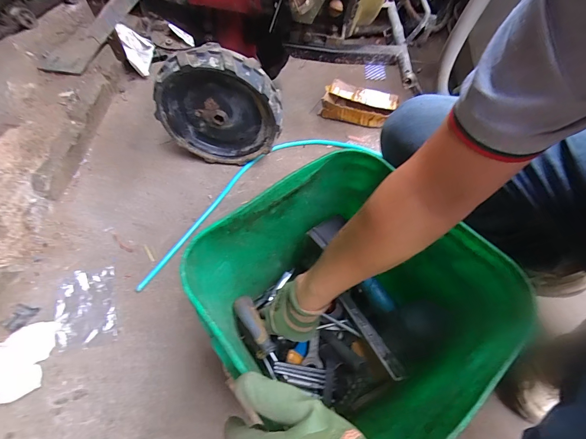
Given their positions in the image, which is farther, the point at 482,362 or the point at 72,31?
the point at 72,31

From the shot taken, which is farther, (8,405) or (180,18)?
(180,18)

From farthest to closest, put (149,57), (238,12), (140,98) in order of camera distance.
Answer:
(149,57) → (140,98) → (238,12)

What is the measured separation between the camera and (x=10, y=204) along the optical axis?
0.714 m

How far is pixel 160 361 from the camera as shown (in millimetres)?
594

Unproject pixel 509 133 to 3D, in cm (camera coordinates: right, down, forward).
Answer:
(16.2, -6.4, 22.5)

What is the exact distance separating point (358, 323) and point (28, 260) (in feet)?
2.433

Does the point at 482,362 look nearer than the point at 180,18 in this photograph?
Yes

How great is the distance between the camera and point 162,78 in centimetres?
64.5

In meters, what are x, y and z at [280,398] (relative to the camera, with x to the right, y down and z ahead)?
(-0.010, 0.148, 0.249)

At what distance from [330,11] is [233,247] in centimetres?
47.3

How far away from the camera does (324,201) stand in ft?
1.639

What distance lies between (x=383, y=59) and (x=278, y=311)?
1.820ft

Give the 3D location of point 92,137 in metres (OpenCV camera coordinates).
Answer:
(-0.588, -0.242, 0.886)

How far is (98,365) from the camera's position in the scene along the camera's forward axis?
58.5cm

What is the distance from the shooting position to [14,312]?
62.5 cm

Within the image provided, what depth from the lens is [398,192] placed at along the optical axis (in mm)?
307

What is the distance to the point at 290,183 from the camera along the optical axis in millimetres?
399

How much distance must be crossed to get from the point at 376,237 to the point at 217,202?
525mm

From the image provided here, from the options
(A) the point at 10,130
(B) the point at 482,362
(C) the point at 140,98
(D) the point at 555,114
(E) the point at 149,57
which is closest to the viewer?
(D) the point at 555,114

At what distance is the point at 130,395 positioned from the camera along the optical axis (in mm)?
563

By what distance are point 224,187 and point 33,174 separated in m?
0.468

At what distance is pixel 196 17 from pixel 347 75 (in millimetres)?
537
